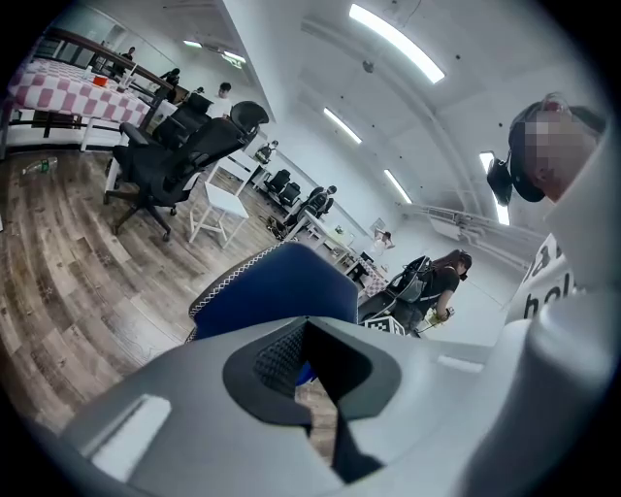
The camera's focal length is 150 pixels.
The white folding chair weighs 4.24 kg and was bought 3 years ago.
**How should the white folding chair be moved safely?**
Hold it firmly by its frame and keep fingers clear of the folding joints.

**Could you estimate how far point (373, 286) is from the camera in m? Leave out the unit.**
2.62

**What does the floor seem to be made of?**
It seems to be made of wood or wood-look planks.

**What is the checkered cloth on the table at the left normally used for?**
It is normally used to cover and protect a table.

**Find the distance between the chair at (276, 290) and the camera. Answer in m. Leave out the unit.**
0.29

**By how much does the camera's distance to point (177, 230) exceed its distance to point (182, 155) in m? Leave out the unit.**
0.47

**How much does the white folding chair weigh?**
The white folding chair weighs 4.24 kg.

